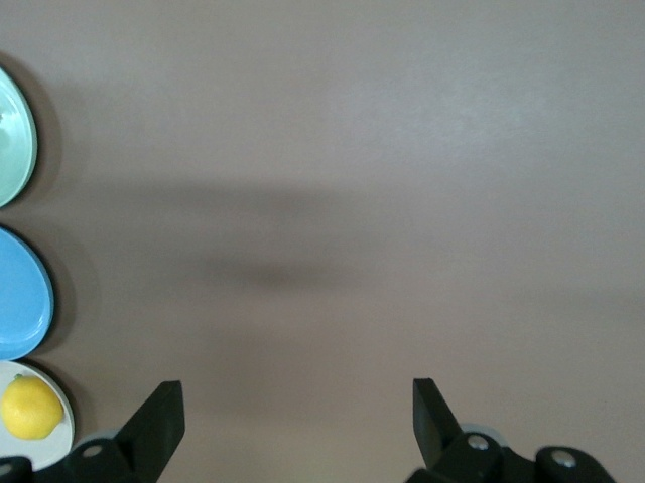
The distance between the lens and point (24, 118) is 45.6 cm.
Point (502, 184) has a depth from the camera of 42.0 cm.
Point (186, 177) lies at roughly 46.2 cm from the camera.
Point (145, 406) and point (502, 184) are 40.3 cm apart.
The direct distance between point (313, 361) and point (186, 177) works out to 27.6 cm.
